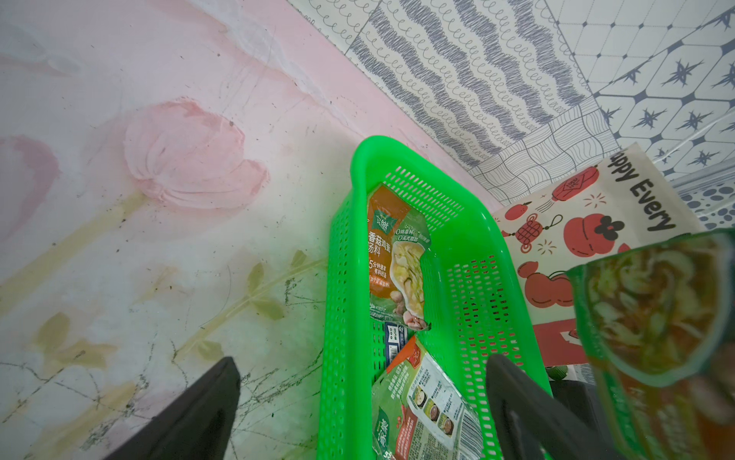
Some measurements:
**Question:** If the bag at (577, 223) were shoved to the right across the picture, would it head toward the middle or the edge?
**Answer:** The edge.

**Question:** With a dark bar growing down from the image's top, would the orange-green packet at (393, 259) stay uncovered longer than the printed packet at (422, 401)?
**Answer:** No.

